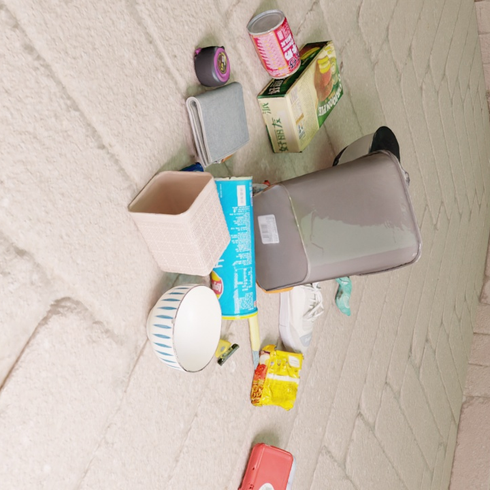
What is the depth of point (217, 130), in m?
0.907
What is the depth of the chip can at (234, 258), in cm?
93.9
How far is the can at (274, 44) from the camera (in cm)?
104.1
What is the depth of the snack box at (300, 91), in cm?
115.3
